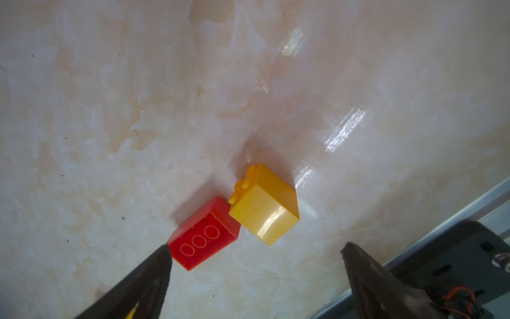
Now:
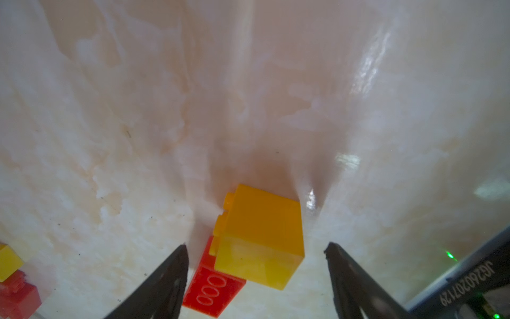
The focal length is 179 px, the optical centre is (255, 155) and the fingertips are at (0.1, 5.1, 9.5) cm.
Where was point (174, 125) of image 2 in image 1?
[238, 102]
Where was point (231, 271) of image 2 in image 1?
[240, 219]
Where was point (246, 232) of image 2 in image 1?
[269, 191]
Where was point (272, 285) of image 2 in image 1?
[265, 239]
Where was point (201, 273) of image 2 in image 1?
[203, 221]
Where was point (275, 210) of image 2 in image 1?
[282, 189]
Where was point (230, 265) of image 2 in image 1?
[242, 214]
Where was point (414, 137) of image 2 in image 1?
[376, 173]
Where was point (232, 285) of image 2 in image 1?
[223, 238]
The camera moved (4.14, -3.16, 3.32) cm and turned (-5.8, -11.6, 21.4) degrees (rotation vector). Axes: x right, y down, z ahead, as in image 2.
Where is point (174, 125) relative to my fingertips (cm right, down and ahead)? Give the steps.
Match in image 1: (238, 102)
Lens distortion: small
With the camera's turn undone = (238, 102) rotated by (5.8, 11.6, -21.4) degrees = (251, 86)
Parallax in x = 251 − 174 = 77 px
Pixels from centre = 251 − 255 = -4 px
Depth = (focal length × move right − pixels from centre × move ahead) / parallax = (179 × 4.14 − (-4) × 3.32) / 77 = (741.06 − (-13.28)) / 77 = 754.34 / 77 = 9.8 cm
Right of the camera ≈ -4.5 cm
Down from the camera ≈ -1.5 cm
From the fingertips = (right, down, depth) − fingertips = (-4.5, -1.5, 9.8) − (0.1, 5.1, 9.5) = (-4.6, -6.6, 0.3) cm
Between the fingers? no
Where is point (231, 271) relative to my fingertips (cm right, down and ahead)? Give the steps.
Match in image 1: (240, 219)
Lens distortion: small
With the camera's turn undone = (240, 219) rotated by (5.8, 11.6, -21.4) degrees = (296, 195)
Parallax in y = 195 − 271 = -76 px
Pixels from centre = 195 − 155 = 40 px
Depth = (focal length × move down − pixels from centre × move ahead) / parallax = (179 × (-3.16) − 40 × 3.32) / (-76) = (-565.64 − 132.8) / (-76) = -698.44 / (-76) = 9.2 cm
Right of the camera ≈ -1.2 cm
Down from the camera ≈ 5.6 cm
From the fingertips = (right, down, depth) − fingertips = (-1.2, 5.6, 9.2) − (0.1, 5.1, 9.5) = (-1.3, 0.5, -0.3) cm
Between the fingers? yes
